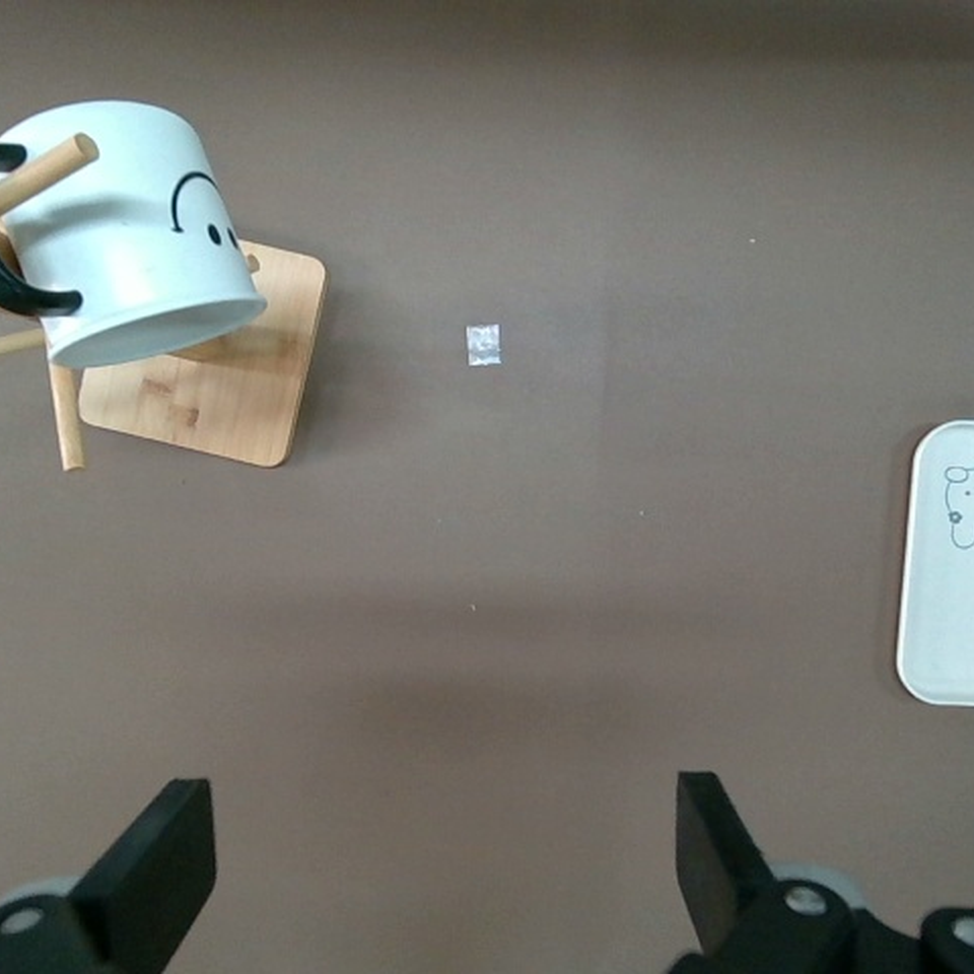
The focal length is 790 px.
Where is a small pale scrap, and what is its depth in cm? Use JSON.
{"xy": [481, 335], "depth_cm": 59.4}
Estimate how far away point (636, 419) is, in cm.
59.8
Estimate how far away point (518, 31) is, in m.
0.578
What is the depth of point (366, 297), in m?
0.591
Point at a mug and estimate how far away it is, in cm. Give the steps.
Location: (130, 254)
Edge pixels: (42, 115), (141, 357)
Span in pixels = sqrt((141 - 42)**2 + (357 - 115)**2) = 261 px
Real span ~ 10.5 cm
Depth = focal length * real span / span in pixels = 790 * 10.5 / 261 = 31.8 cm
